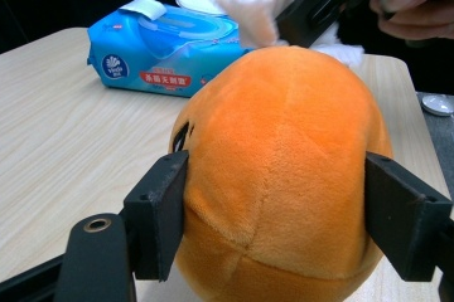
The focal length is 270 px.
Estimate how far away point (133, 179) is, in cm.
22.2
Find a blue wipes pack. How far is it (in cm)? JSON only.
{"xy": [164, 47], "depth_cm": 28.2}
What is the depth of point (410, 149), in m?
0.248
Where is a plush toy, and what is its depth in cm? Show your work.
Position in the image: (279, 127)
Opposite edges: (188, 174), (363, 174)
Span in pixels = 363 - 188 = 175 px
Physical span ≈ 5.2 cm
Distance from the camera = focal length * physical span / span in pixels = 270 * 5.2 / 175 = 8.0 cm
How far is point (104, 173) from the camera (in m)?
0.228
